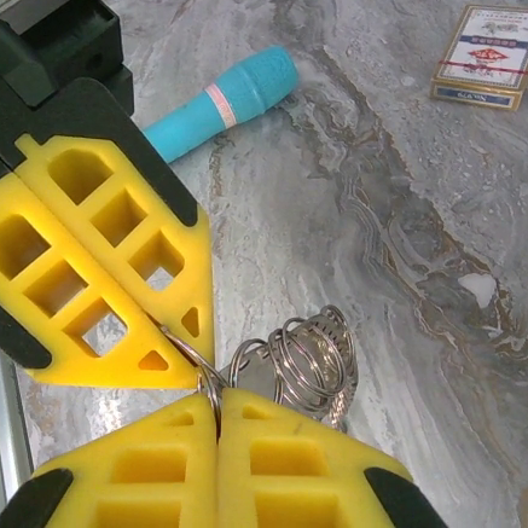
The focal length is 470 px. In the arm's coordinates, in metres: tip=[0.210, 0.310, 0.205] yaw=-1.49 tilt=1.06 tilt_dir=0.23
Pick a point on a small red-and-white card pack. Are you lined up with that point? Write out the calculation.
Small red-and-white card pack: pixel (489, 56)
Going straight down, the gripper lands at: (310, 503)
Error right in the picture ≈ 0.167 m
Error up in the picture ≈ 0.272 m
Picture right, in the arm's axes = (cos(yaw), sin(yaw)) = (cos(-1.49), sin(-1.49)) = (0.081, -0.997)
Picture up, in the arm's axes = (-sin(yaw), cos(yaw)) = (0.997, 0.081)
Move = error right × picture right + error up × picture up = 0.167 × (0.081, -0.997) + 0.272 × (0.997, 0.081) = (0.285, -0.144) m
Goal = tip + move = (0.210, 0.310) + (0.285, -0.144) = (0.495, 0.166) m
Distance to move = √(0.285² + (-0.144)²) = 0.319 m
Lined up (within 0.02 m)? 0.319 ≥ 0.02, so no
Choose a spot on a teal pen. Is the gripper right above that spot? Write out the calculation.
Teal pen: pixel (224, 96)
Going straight down, the gripper lands at: (310, 503)
Error right in the picture ≈ -0.027 m
Error up in the picture ≈ 0.273 m
Picture right, in the arm's axes = (cos(yaw), sin(yaw)) = (cos(-1.49), sin(-1.49)) = (0.081, -0.997)
Picture up, in the arm's axes = (-sin(yaw), cos(yaw)) = (0.997, 0.081)
Move = error right × picture right + error up × picture up = -0.027 × (0.081, -0.997) + 0.273 × (0.997, 0.081) = (0.270, 0.049) m
Goal = tip + move = (0.210, 0.310) + (0.270, 0.049) = (0.480, 0.359) m
Distance to move = √(0.270² + 0.049²) = 0.274 m
Lined up (within 0.02 m)? 0.274 ≥ 0.02, so no
